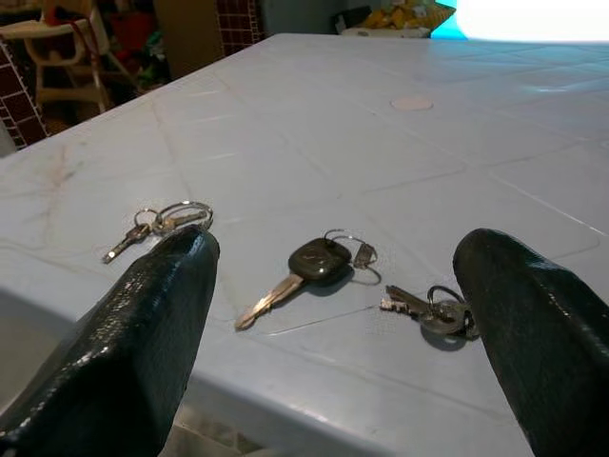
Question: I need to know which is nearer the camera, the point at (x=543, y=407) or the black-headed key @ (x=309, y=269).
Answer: The point at (x=543, y=407)

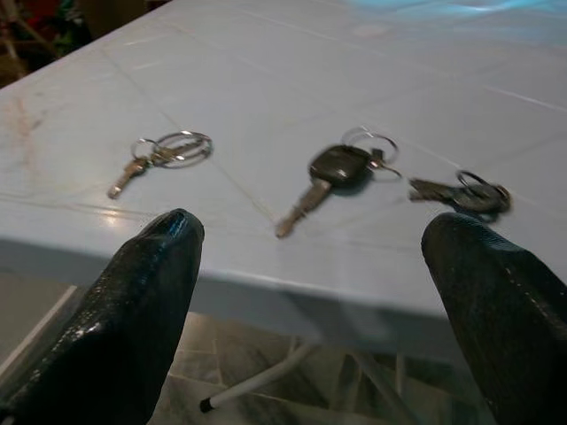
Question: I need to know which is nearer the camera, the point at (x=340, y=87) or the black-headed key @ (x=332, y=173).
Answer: The black-headed key @ (x=332, y=173)

